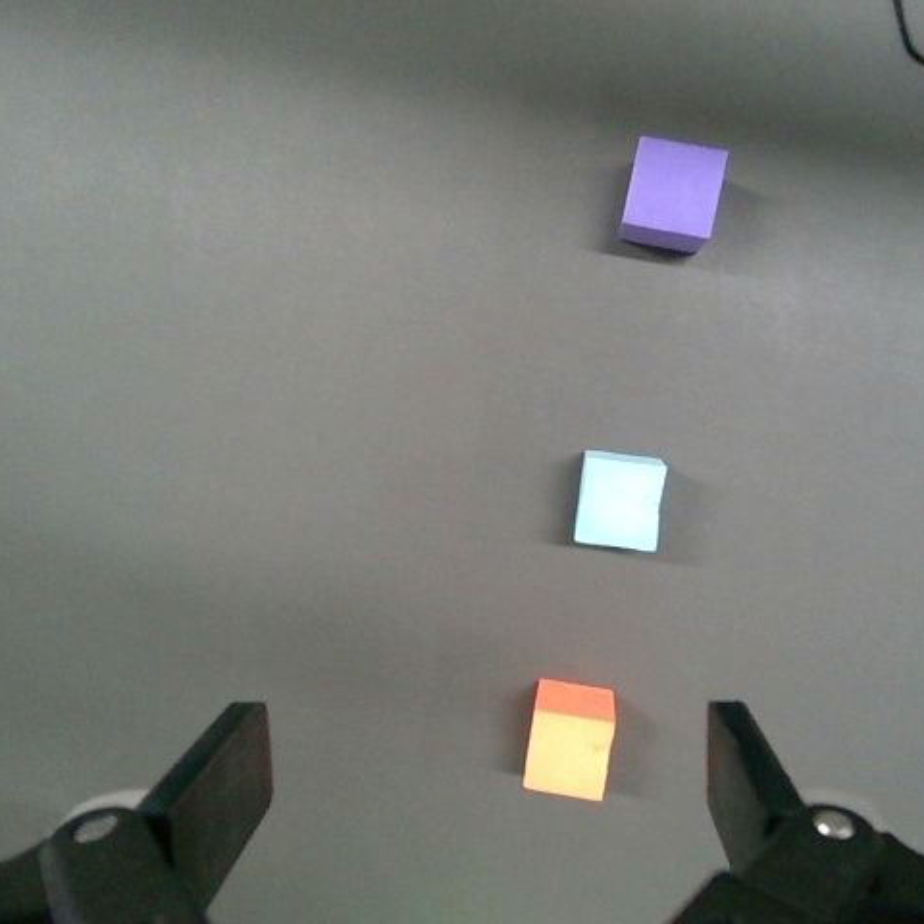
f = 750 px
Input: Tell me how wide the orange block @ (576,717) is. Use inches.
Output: approx. 2.3 inches
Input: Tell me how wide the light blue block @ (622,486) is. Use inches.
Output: approx. 2.3 inches
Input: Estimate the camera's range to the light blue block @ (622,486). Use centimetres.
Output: approx. 54.8 centimetres
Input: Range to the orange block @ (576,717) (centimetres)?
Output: approx. 55.2 centimetres
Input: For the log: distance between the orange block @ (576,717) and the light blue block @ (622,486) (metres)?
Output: approx. 0.175 metres
